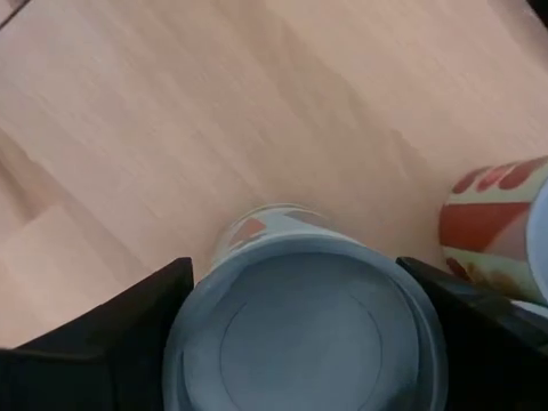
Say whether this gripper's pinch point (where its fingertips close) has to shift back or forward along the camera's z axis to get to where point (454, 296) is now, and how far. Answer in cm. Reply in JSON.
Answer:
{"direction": "back", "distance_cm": 2.9}

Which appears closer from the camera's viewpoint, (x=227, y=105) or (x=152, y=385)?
(x=152, y=385)

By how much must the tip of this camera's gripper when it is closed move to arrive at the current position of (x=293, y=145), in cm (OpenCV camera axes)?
(0.2, -4.8, 6.6)

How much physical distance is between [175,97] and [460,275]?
0.153m

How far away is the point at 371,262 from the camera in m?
0.089

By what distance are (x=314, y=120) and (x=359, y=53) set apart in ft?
0.129

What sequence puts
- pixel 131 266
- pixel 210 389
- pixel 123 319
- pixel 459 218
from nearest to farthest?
pixel 123 319
pixel 210 389
pixel 459 218
pixel 131 266

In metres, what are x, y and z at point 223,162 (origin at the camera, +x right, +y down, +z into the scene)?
(-0.024, -0.020, 0.173)

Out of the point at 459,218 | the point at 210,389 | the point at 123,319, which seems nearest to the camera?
the point at 123,319

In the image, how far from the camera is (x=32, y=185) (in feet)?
0.688

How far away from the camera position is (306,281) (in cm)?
9.3

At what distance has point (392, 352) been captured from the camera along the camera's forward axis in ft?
0.312

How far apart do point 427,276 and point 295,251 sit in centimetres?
3.4

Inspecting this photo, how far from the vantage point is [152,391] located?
76 mm

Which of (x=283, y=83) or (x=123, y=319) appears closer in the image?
(x=123, y=319)

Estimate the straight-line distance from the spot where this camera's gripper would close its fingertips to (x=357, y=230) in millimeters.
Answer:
75

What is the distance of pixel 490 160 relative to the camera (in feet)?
0.598

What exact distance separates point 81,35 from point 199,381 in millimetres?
162

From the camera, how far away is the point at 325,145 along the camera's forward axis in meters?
0.177

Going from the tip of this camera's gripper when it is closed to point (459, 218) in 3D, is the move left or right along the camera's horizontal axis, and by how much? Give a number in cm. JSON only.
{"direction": "right", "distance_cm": 7.3}

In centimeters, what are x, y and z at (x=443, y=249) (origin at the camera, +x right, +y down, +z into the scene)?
(8.0, 2.1, 17.7)

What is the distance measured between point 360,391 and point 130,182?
0.130 m

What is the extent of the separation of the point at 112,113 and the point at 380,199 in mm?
132

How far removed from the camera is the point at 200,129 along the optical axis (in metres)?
0.172

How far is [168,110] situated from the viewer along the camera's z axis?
0.563 feet

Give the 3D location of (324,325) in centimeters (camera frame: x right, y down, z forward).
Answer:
(1.3, 3.1, 9.4)
